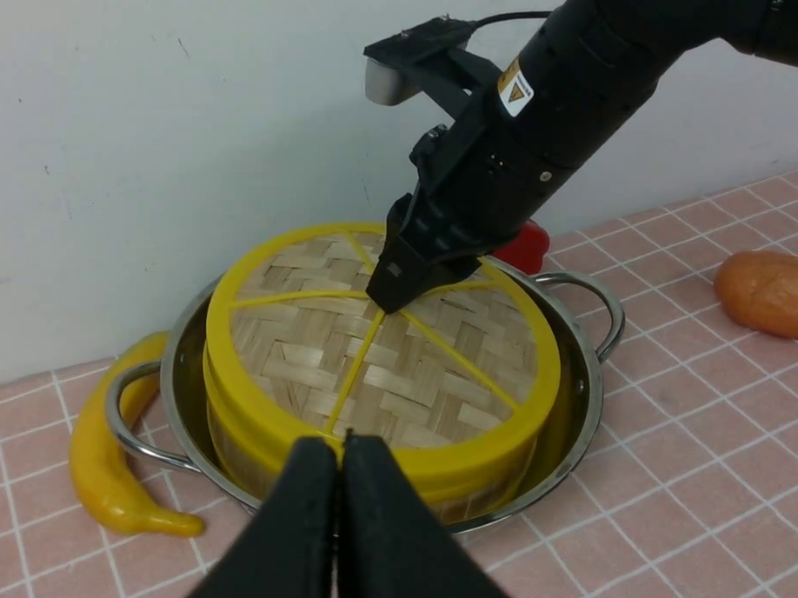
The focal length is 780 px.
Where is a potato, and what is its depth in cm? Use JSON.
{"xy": [783, 291], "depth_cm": 59.9}
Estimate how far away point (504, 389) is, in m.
0.44
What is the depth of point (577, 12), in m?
0.32
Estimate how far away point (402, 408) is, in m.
0.43
